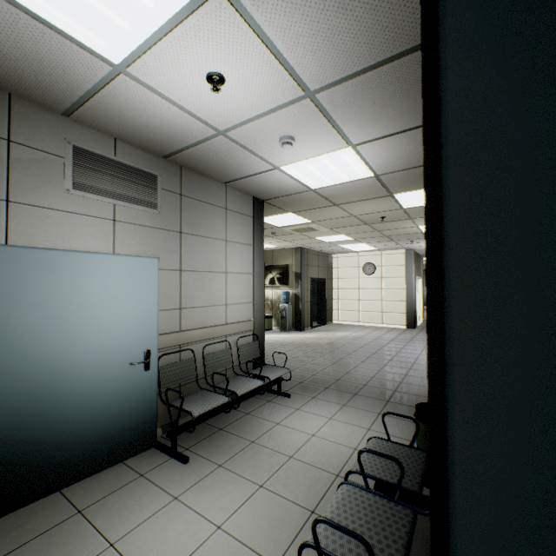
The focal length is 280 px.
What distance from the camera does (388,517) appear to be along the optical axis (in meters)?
1.53

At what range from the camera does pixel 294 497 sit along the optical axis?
2297 mm

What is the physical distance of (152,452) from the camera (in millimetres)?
2930

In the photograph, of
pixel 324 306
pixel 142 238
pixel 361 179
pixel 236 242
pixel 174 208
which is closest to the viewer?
pixel 142 238

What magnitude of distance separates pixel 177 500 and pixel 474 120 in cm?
297

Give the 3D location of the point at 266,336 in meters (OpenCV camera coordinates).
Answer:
(-0.41, 2.04, 9.69)

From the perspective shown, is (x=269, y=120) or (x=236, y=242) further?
(x=236, y=242)

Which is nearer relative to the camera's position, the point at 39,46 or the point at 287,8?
the point at 287,8

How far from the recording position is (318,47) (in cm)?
180

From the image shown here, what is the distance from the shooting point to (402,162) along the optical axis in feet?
11.5

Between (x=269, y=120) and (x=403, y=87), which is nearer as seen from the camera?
(x=403, y=87)

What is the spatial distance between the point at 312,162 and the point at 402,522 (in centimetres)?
341

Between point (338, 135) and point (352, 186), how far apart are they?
1.54 m

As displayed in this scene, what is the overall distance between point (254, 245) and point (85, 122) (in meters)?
2.72

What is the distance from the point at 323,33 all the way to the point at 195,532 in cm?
343

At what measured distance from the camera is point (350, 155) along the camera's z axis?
328 centimetres

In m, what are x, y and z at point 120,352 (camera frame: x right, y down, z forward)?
(-1.55, 0.73, 2.73)

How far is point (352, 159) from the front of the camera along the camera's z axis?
134 inches

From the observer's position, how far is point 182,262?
3.58 metres

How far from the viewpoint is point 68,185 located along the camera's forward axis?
2553 mm

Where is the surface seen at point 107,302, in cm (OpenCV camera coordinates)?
(-163, 24, 265)

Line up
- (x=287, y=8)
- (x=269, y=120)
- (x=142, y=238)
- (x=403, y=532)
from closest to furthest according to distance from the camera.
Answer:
(x=403, y=532) < (x=287, y=8) < (x=269, y=120) < (x=142, y=238)

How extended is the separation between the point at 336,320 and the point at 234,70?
39.9 feet
